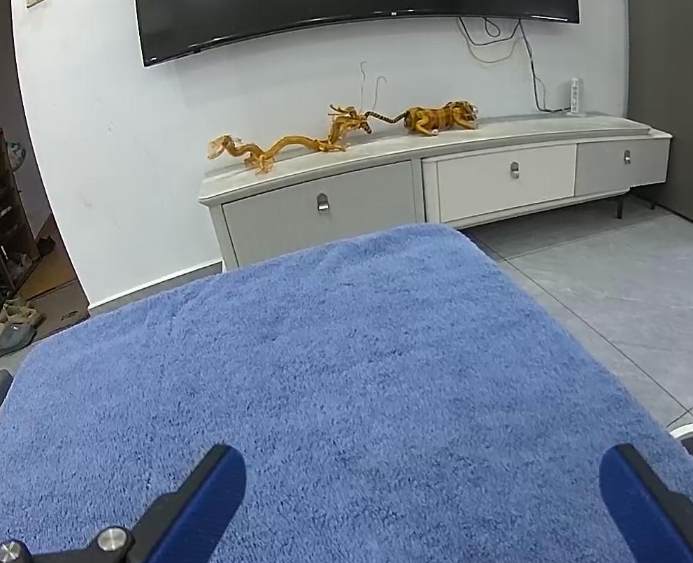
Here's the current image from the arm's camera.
How far is the blue towel located at 360,410 from where the picture was taken?
Options: 29cm | 53cm | 15cm
29cm
Depth comparison between the surface at 321,191 and the surface at 419,285: which is farther?
Options: the surface at 321,191 | the surface at 419,285
the surface at 321,191
Of the surface at 549,450 and the surface at 109,277, is the latter farther from the camera?
Options: Yes | No
Yes
How far into the scene is the surface at 319,63, counting from the camera?
Options: 128cm | 74cm
128cm
Measure the straight-line distance from the surface at 540,373 to the blue towel located at 360,410.
Options: 7cm | 25cm | 13cm | 4cm
13cm
Length of the straight line joining the surface at 549,450 and the surface at 319,63?
Options: 135cm | 82cm
135cm
Of the surface at 645,92 and the surface at 540,373, which lies nearer to the camera?
Options: the surface at 540,373 | the surface at 645,92
the surface at 540,373
